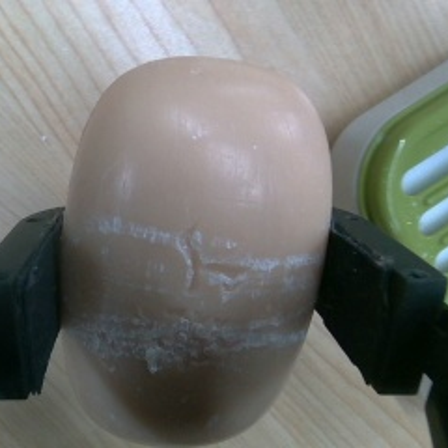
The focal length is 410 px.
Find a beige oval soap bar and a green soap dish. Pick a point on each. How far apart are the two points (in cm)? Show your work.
Beige oval soap bar: pixel (196, 211), depth: about 7.3 cm
Green soap dish: pixel (447, 157), depth: about 14.2 cm
Gap across the image: about 9.6 cm
Depth gap = 14.2 - 7.3 = 6.9 cm
Straight-line distance = sqrt(gap across the image^2 + depth gap^2) = sqrt(9.6^2 + 6.9^2) = 11.8 cm
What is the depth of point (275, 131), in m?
0.075
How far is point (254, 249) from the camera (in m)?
0.075
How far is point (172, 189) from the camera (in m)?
0.073
